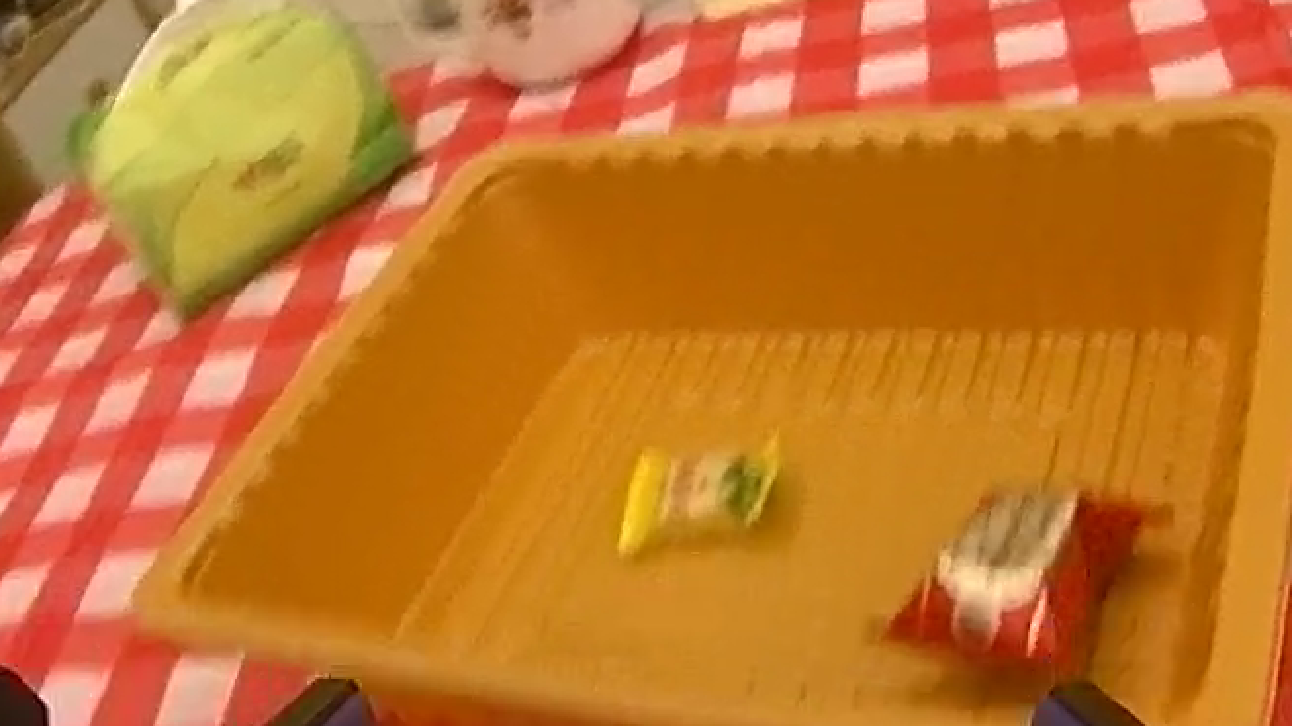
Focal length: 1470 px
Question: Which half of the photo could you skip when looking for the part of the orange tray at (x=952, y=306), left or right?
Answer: Left.

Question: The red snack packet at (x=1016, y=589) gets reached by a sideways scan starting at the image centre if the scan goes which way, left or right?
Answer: Right.

